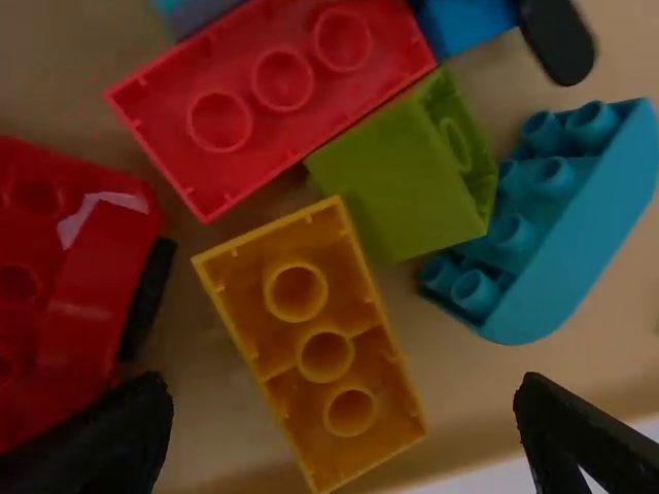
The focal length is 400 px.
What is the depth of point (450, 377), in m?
0.13
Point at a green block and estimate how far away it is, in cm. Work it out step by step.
Location: (407, 175)
Edges: (374, 115), (460, 242)
Span in pixels = √((460 − 374)² + (242 − 115)²) = 153 px
Actual span ≈ 3.2 cm
Distance = focal length × actual span / span in pixels = 400 × 3.2 / 153 = 8.4 cm
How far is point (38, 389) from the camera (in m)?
0.07
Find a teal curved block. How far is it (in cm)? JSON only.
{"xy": [546, 216], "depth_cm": 9.0}
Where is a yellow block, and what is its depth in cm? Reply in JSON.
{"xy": [324, 355], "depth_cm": 9.2}
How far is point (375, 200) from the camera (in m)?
0.09
